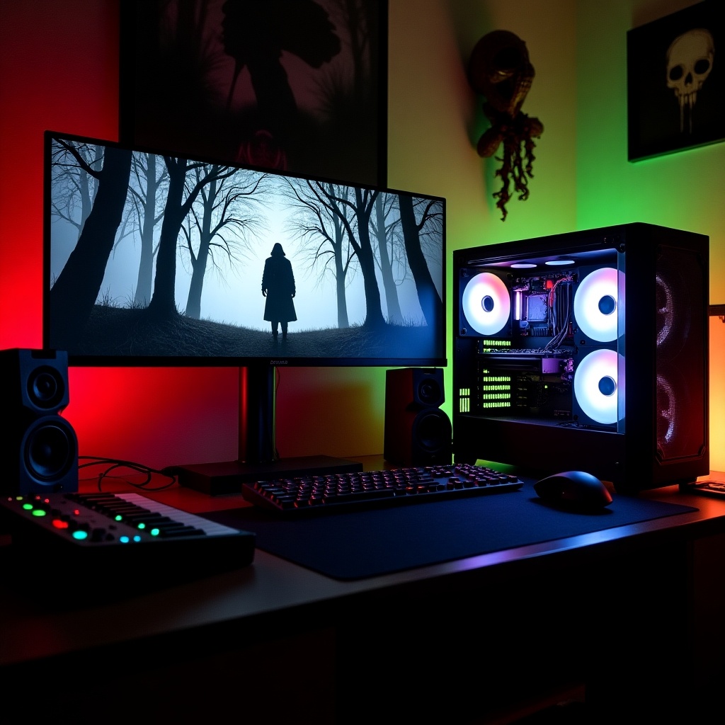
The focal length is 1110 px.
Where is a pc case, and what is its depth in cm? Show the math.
Pixel: (585, 355)
Endpoints: (454, 329), (706, 377)
Size in pixels = √((706 − 454)² + (377 − 329)²) = 257 px
Physical size ≈ 45.9 cm
Depth = focal length × physical size ÷ size in pixels = 1110 × 45.9 ÷ 257 = 198.2 cm
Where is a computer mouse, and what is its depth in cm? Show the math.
Pixel: (574, 489)
Endpoints: (534, 484), (611, 494)
Size in pixels = √((611 − 534)² + (494 − 484)²) = 78 px
Physical size ≈ 12.2 cm
Depth = focal length × physical size ÷ size in pixels = 1110 × 12.2 ÷ 78 = 173.6 cm
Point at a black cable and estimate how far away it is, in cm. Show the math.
Pixel: (128, 465)
Endpoints: (78, 459), (175, 483)
Size in pixels = √((175 − 78)² + (483 − 459)²) = 100 px
Physical size ≈ 17.8 cm
Depth = focal length × physical size ÷ size in pixels = 1110 × 17.8 ÷ 100 = 197.6 cm
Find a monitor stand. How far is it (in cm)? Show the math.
Pixel: (258, 445)
Endpoints: (183, 486), (273, 435)
Size in pixels = √((273 − 183)² + (486 − 435)²) = 103 px
Physical size ≈ 18.4 cm
Depth = focal length × physical size ÷ size in pixels = 1110 × 18.4 ÷ 103 = 198.3 cm
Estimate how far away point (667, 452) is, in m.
1.891
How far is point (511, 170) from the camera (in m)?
2.630
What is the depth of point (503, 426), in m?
2.081
